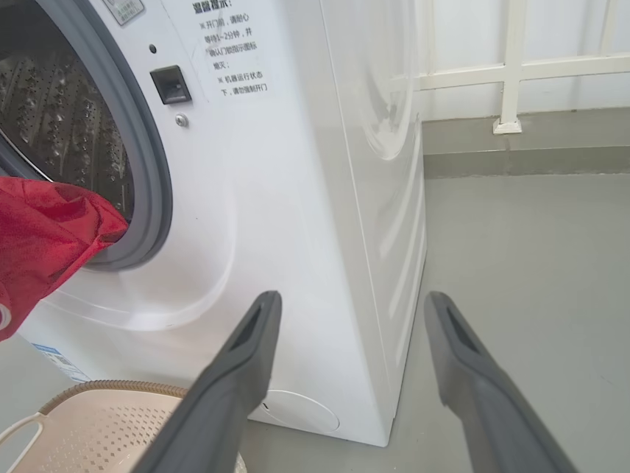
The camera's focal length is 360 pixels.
Length of the straight line joining the spot at (x=545, y=383) and the spot at (x=223, y=134)? Give it in meters.
Straight line: 0.48 m.
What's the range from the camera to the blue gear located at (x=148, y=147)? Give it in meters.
The camera can't see the blue gear from here.
What's the camera's distance to the spot at (x=497, y=280)? Give it in meters.
Roughly 0.59 m from the viewpoint.
Which one is closer up, the spot at (x=408, y=328) or the white railing located at (x=607, y=59)?
The spot at (x=408, y=328), it seems.
